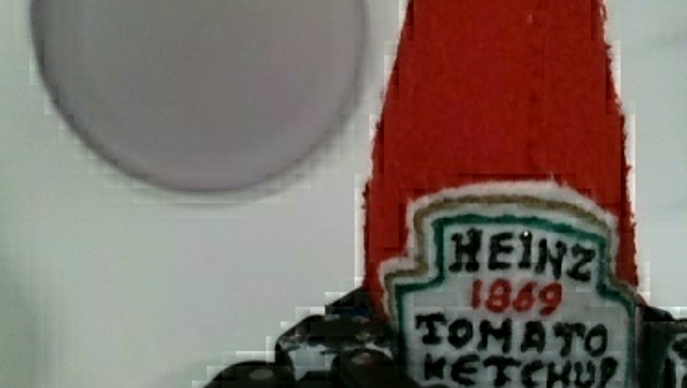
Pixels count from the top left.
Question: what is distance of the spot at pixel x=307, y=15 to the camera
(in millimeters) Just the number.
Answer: 414

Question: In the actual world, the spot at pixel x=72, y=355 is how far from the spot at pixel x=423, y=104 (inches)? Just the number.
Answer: 15.1

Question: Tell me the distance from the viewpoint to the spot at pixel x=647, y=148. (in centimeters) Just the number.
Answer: 42.8

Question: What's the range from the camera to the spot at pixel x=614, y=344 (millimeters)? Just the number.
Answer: 131

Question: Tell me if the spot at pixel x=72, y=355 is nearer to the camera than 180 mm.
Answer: no

